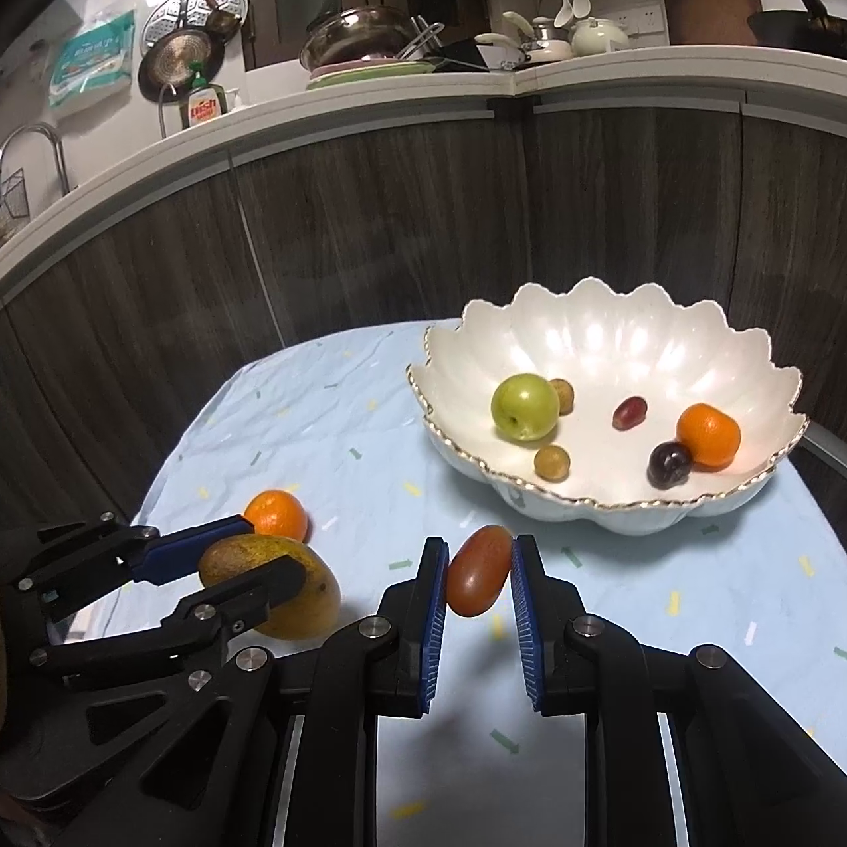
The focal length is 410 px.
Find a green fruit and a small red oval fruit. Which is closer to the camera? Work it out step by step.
Green fruit: at (525, 407), depth ~ 27.0 cm
Small red oval fruit: at (477, 572), depth ~ 10.6 cm
Depths: 10.6 < 27.0
Closer: small red oval fruit
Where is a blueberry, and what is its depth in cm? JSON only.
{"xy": [669, 461], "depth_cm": 23.5}
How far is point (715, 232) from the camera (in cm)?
35.6
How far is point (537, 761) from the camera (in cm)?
14.0
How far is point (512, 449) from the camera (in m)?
0.289
